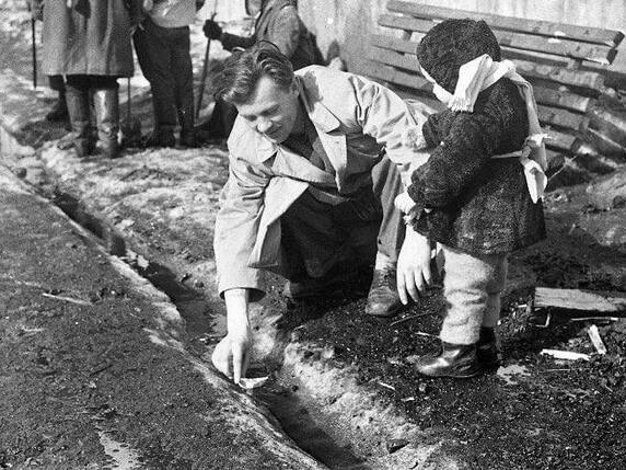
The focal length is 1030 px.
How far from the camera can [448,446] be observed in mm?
3800

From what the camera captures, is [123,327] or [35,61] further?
[35,61]

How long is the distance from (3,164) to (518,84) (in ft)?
16.9

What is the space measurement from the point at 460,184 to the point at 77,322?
6.95ft

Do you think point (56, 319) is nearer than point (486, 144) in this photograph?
No

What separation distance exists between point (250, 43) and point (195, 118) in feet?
3.38

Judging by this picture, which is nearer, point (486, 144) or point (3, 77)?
point (486, 144)

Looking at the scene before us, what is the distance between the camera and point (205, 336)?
512 centimetres

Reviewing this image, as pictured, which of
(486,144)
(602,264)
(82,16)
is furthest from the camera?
(82,16)

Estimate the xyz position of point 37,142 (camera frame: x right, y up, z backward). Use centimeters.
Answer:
(-222, 74, -835)

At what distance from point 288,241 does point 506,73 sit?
1.45 meters

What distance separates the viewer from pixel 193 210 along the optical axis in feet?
21.4

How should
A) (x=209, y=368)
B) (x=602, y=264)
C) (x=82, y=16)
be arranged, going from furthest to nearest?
(x=82, y=16), (x=602, y=264), (x=209, y=368)

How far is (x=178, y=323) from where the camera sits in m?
5.14

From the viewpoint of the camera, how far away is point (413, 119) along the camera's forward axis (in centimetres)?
432

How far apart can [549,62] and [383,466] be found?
4.13 meters

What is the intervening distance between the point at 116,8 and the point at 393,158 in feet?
12.7

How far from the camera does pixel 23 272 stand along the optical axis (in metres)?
5.56

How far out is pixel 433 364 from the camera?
423cm

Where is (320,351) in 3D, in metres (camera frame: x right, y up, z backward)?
(0.03, -0.52, -4.62)

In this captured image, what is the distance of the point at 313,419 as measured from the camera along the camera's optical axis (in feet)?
14.2

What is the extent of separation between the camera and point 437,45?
379 centimetres

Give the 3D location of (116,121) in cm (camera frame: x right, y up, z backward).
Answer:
(-146, 84, -768)
